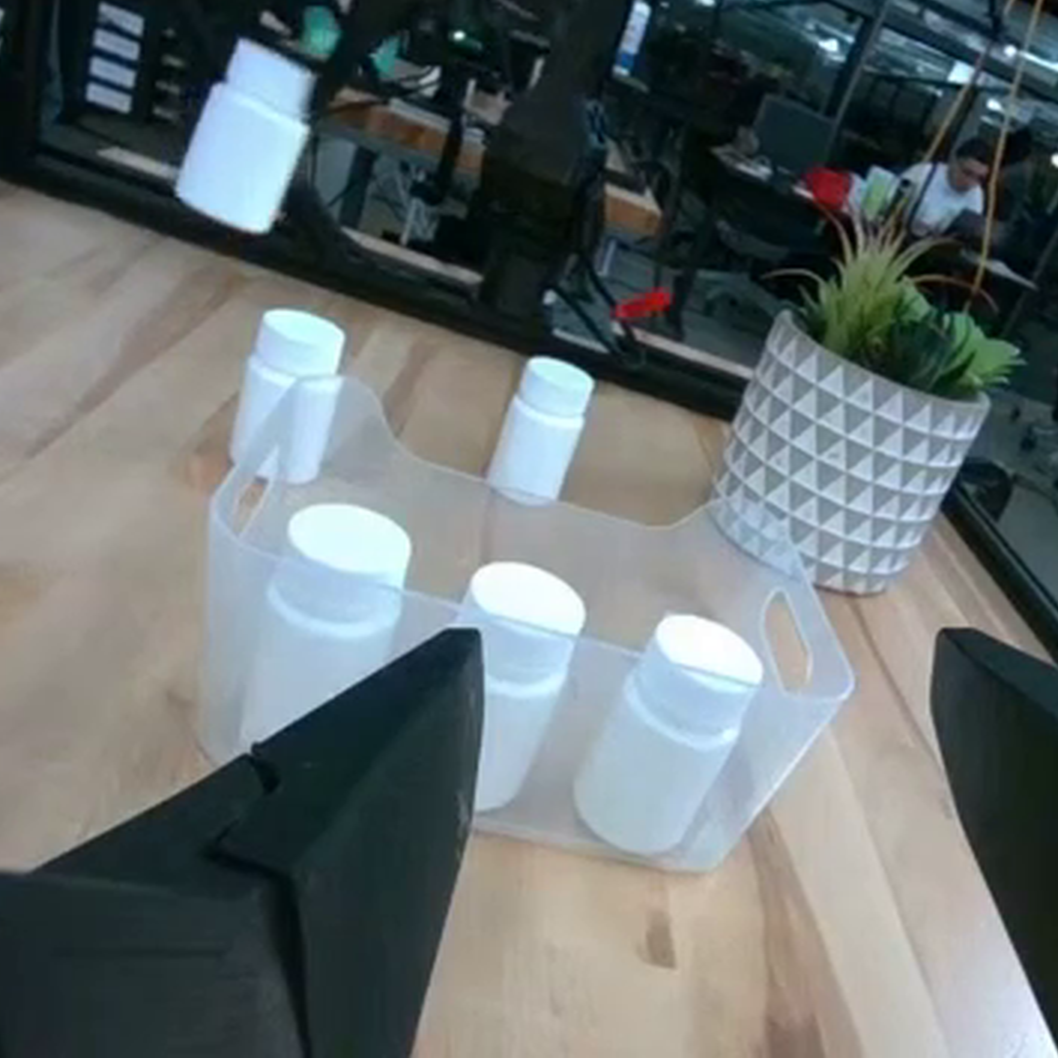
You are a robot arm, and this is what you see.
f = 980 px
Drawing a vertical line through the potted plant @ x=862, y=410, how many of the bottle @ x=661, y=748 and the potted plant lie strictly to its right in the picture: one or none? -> none
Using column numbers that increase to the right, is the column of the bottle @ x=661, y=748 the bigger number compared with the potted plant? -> no
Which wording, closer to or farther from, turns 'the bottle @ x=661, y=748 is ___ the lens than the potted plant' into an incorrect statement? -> farther from
